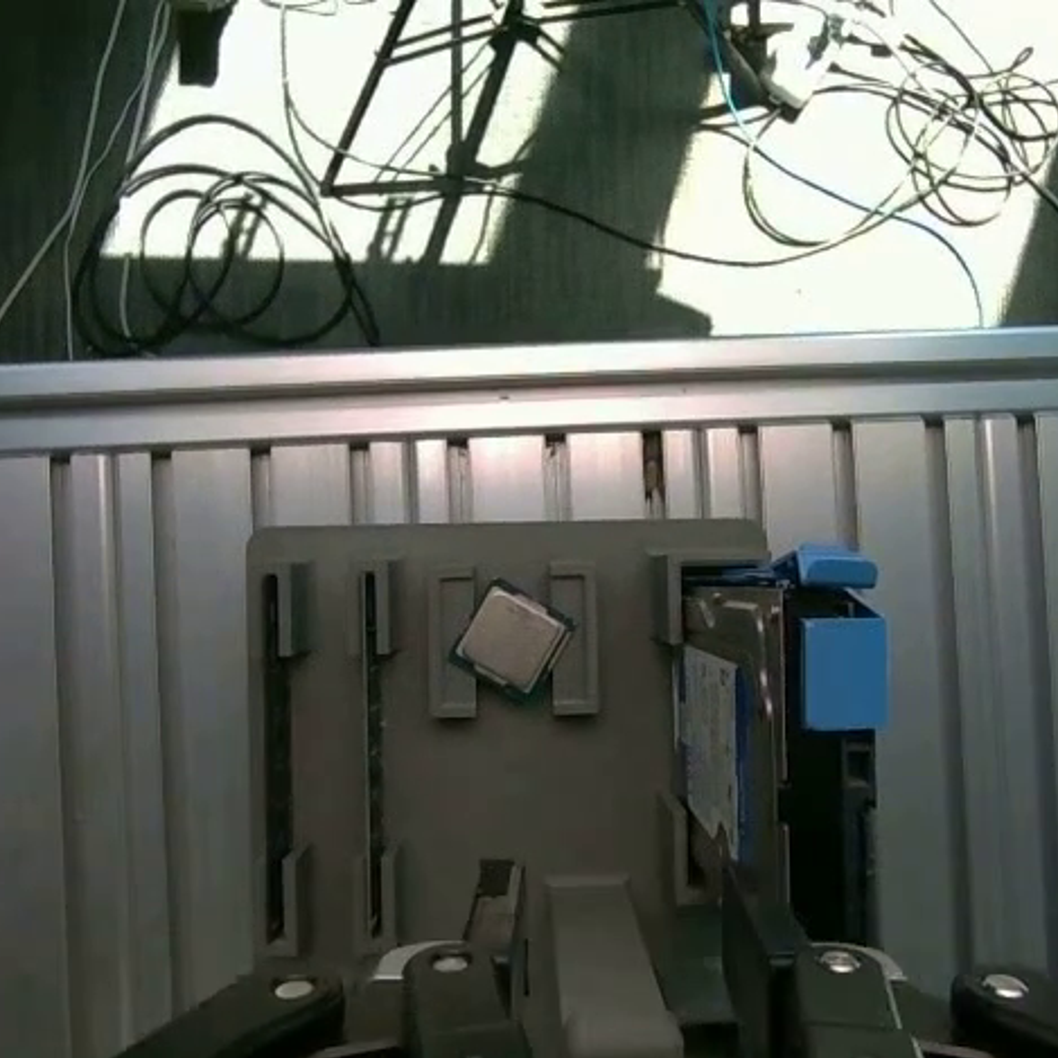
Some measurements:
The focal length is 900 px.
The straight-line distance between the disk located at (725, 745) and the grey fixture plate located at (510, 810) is 11.9 cm.
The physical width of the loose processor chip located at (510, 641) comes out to 3.7 cm.
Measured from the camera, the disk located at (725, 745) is 26.7 cm away.
